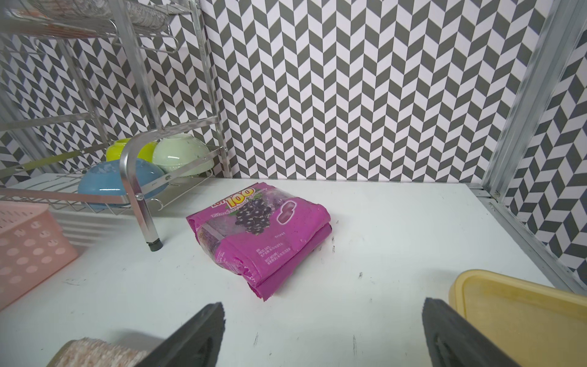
Is the purple candy bag near (261, 232) positioned to the left or right of the gripper in this frame? Left.
Would you say the dishcloth near (95, 353) is less than 0.088m from the gripper's fingertips? Reply YES or NO. NO.
the depth at the purple candy bag near (261, 232)? In m, please. 0.252m.
